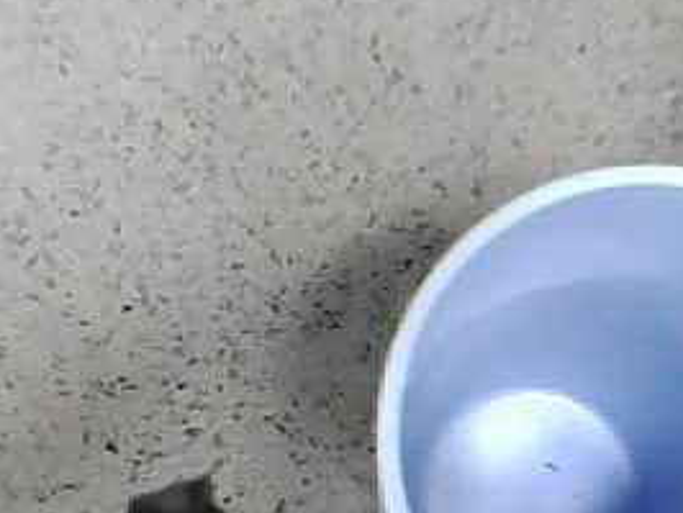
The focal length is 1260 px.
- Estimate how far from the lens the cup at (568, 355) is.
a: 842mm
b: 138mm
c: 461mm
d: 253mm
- d
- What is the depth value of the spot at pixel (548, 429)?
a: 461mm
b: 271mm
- b
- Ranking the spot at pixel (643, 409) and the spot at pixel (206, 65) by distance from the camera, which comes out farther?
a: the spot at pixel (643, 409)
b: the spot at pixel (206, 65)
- b
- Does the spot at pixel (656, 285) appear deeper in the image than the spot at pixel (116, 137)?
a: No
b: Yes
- a
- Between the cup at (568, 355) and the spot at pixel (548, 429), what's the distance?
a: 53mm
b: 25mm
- b
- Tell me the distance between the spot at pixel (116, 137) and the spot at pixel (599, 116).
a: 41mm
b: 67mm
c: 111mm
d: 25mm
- c
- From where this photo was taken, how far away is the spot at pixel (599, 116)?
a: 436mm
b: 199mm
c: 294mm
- c
